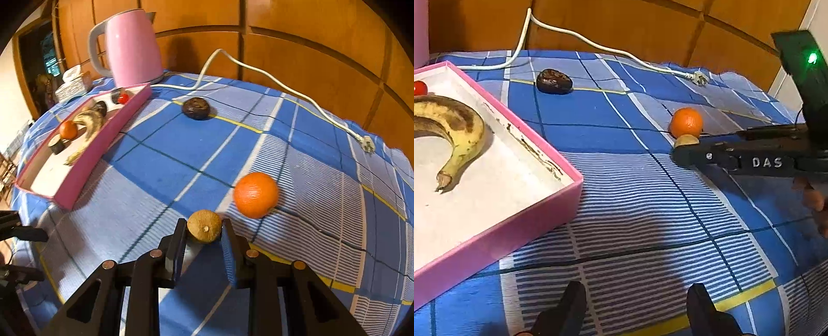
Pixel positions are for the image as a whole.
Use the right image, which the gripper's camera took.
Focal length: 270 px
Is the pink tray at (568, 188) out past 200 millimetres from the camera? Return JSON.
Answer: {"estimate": false}
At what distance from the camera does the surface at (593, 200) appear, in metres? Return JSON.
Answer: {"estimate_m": 0.174}
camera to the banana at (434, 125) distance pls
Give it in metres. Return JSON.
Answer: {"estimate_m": 0.171}
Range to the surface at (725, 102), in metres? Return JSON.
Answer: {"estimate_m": 0.500}
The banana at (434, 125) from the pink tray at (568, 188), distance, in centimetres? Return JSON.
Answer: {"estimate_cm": 13.6}
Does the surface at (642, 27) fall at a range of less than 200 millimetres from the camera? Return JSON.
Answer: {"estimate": false}
